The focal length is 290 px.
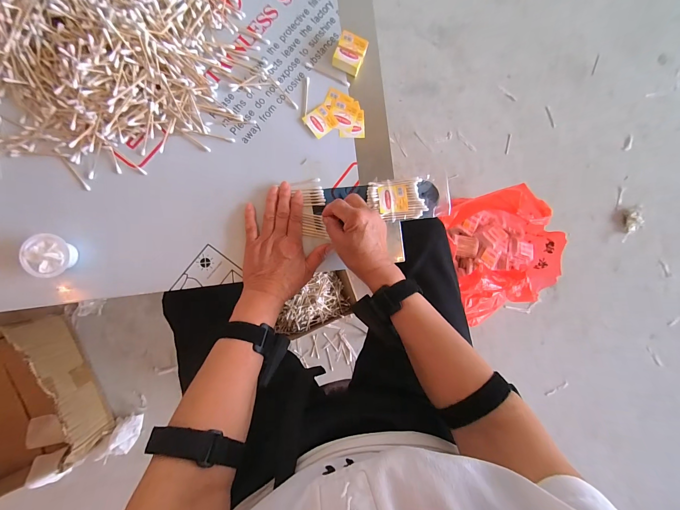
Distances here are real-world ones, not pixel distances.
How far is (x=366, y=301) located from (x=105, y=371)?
0.806 meters

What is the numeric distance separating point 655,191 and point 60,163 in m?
1.588

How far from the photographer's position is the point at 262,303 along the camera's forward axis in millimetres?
365

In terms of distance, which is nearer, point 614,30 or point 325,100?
point 325,100

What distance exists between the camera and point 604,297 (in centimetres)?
92.7

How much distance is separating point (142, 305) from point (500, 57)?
1374 mm

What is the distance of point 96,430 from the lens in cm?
69.6

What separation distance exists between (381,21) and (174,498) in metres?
1.176

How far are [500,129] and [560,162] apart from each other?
0.804 feet

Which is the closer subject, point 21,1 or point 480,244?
point 21,1

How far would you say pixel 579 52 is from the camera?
98.5cm

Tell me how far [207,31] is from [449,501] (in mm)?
580

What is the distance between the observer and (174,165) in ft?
1.314

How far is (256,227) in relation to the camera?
0.404 metres

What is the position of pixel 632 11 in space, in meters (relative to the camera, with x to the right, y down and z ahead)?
(1.040, -0.866, 1.013)

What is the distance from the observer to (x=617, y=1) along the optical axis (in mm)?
1007

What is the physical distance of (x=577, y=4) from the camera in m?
1.006

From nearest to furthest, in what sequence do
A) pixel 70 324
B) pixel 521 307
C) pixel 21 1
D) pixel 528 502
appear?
pixel 528 502 → pixel 21 1 → pixel 70 324 → pixel 521 307

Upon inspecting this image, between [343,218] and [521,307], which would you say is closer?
[343,218]

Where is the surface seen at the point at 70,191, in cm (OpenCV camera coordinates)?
(-36.1, -8.6, 38.3)

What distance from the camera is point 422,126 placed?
917mm

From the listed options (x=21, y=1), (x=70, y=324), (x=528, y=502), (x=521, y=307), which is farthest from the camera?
(x=521, y=307)

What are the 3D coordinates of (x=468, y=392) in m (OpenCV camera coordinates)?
(0.129, 0.139, 0.287)
